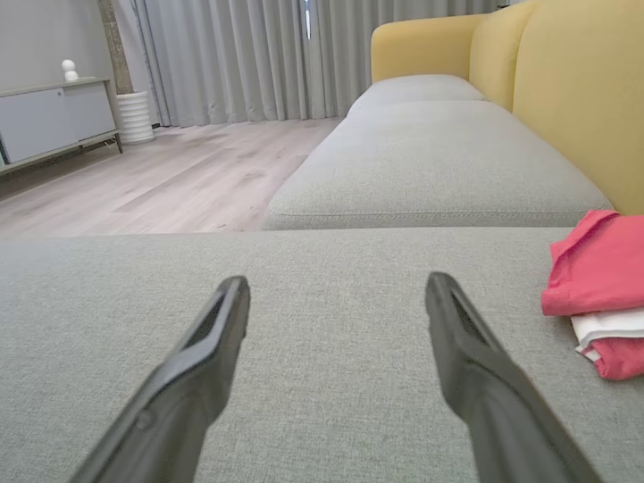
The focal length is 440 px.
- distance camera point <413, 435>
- 22.4 centimetres
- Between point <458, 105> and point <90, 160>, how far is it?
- 250.0 centimetres
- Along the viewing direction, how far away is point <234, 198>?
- 188.8 centimetres
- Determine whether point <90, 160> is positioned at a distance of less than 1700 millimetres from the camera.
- no
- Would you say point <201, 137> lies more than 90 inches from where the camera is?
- yes
